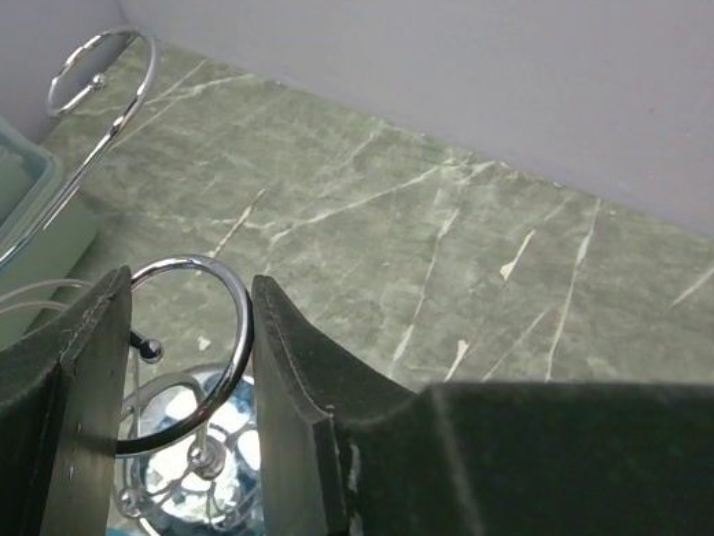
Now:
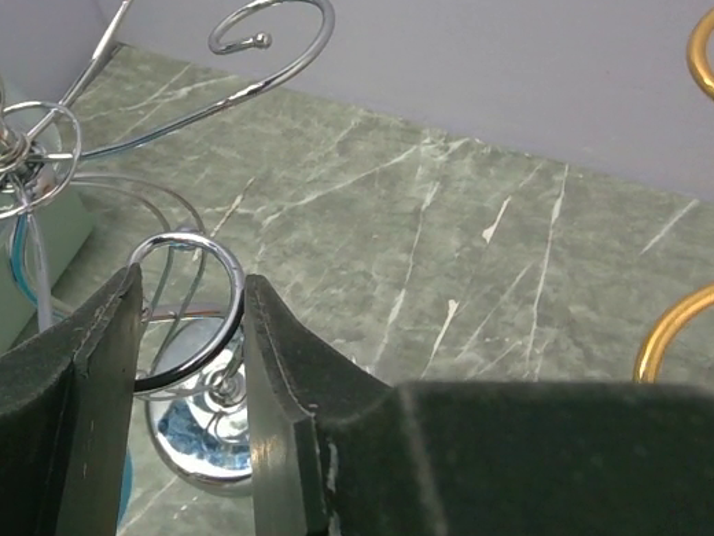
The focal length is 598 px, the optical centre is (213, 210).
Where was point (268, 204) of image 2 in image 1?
[277, 219]
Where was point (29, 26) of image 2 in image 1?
[40, 15]
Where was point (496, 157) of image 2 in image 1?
[522, 185]
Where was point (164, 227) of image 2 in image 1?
[168, 237]
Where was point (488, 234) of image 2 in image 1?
[506, 270]
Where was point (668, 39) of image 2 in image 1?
out of view
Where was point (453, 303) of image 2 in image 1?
[463, 343]
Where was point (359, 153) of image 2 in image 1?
[375, 170]
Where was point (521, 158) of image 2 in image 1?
[549, 188]
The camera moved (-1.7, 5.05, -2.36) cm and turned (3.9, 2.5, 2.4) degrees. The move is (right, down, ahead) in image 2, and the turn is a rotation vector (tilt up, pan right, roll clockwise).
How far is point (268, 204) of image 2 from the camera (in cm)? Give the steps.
In image 1: (277, 219)
Lens distortion: small
Without the rotation = (277, 219) rotated by (-3.9, -2.5, -2.4) degrees = (252, 258)
Parallax in y = 258 − 204 = 54 px
Pixels from centre = 258 − 210 = 48 px
Depth = (focal length × move down − pixels from centre × move ahead) ÷ parallax = (598 × 5.05 − 48 × (-2.36)) ÷ 54 = (3019.9 − (-113.28)) ÷ 54 = 3133.18 ÷ 54 = 58.0 cm
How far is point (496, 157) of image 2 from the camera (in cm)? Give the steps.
In image 1: (522, 185)
Lens distortion: small
Without the rotation = (522, 185) rotated by (-3.9, -2.5, -2.4) degrees = (489, 214)
Parallax in y = 214 − 157 = 57 px
Pixels from centre = 214 − 210 = 4 px
Depth = (focal length × move down − pixels from centre × move ahead) ÷ parallax = (598 × 5.05 − 4 × (-2.36)) ÷ 57 = (3019.9 − (-9.44)) ÷ 57 = 3029.34 ÷ 57 = 53.1 cm
